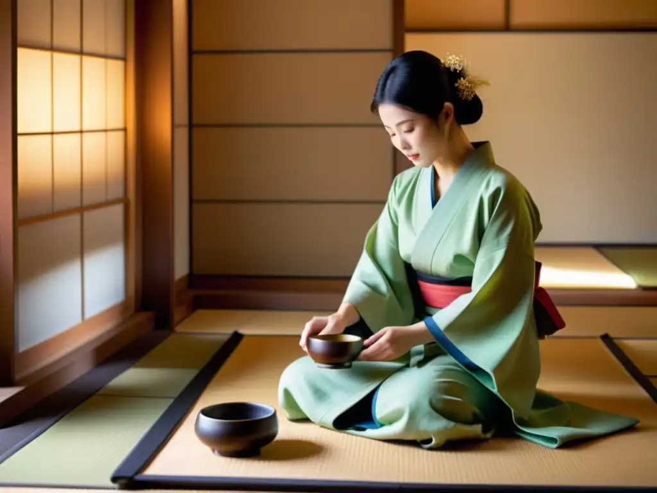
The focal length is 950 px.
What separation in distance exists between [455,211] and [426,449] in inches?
29.4

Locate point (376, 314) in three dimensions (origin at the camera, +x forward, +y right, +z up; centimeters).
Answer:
(312, 16, -22)

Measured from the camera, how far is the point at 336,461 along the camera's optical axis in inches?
103

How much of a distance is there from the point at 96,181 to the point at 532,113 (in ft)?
13.2

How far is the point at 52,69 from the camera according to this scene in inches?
145

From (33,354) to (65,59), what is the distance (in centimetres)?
120

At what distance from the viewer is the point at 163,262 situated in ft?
15.6

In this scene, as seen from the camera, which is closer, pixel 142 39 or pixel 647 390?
pixel 647 390

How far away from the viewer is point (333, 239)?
18.0ft

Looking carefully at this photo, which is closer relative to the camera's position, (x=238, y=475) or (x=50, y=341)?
(x=238, y=475)

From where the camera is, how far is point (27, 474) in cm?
249

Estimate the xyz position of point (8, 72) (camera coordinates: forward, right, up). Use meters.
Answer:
(3.10, -1.04, 0.57)

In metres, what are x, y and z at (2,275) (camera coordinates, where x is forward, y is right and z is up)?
(3.18, -1.09, -0.10)

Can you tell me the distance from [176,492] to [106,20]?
2.67 m

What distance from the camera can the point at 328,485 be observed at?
238 cm

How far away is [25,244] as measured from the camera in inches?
136

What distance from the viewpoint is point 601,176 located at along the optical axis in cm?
730

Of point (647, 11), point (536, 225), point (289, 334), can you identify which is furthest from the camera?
point (647, 11)

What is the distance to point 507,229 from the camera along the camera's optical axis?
286 centimetres

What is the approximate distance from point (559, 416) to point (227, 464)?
1.10m

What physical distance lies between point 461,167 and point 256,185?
265 cm

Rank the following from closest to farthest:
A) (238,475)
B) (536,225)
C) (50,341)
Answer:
(238,475) < (536,225) < (50,341)

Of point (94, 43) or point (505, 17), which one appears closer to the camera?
point (94, 43)
